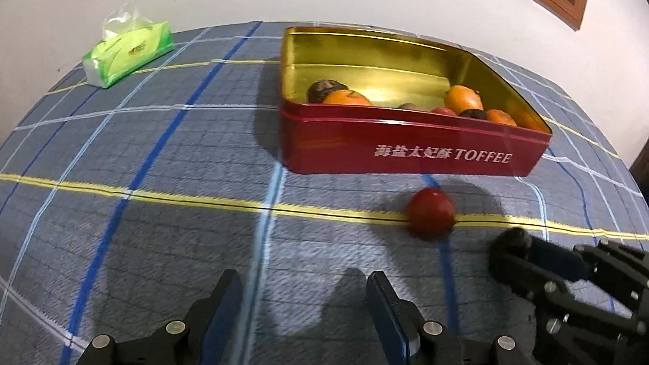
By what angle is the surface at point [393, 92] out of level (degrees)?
1
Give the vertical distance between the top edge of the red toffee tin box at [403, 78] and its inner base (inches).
1.9
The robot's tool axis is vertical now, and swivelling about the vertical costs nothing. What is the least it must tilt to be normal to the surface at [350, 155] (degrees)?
88
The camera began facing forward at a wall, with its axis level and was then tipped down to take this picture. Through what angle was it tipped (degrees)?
48
